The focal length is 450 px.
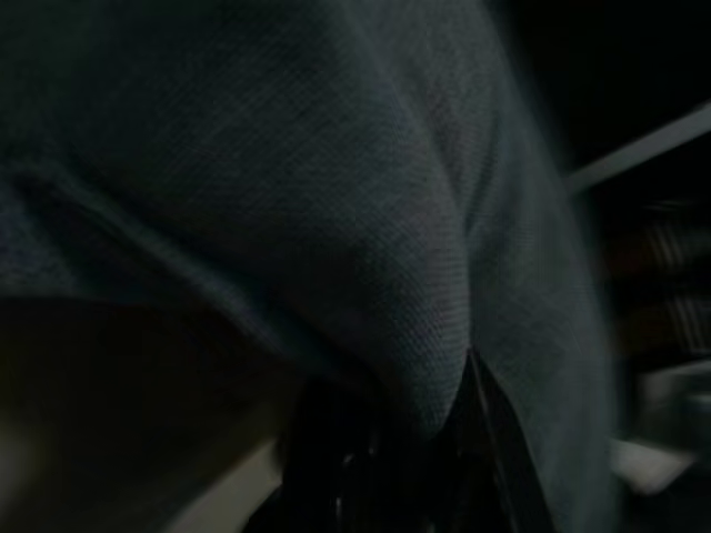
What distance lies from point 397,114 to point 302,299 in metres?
0.028

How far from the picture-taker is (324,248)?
2.34 inches

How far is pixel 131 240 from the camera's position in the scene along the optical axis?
0.060 metres

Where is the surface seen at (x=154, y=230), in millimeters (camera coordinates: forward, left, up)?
(61, 28, 5)

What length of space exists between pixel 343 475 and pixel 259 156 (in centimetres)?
4.5

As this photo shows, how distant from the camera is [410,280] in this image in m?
0.064

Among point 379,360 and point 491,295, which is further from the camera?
point 491,295

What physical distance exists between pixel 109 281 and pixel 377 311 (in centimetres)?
3.8

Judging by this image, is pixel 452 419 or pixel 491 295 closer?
pixel 452 419

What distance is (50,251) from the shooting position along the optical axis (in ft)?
0.202

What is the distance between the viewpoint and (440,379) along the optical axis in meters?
0.069

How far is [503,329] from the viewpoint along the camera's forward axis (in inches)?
4.20

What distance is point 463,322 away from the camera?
0.229ft

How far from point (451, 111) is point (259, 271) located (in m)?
0.052

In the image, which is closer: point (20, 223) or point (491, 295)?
point (20, 223)

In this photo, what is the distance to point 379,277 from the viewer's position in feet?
0.203

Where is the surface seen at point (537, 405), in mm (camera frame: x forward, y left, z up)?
(112, -42, -34)

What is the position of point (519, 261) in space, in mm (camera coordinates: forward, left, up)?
(114, -38, 2)

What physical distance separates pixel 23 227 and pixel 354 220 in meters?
0.044

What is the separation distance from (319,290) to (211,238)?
1.6 cm

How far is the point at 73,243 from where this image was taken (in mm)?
62
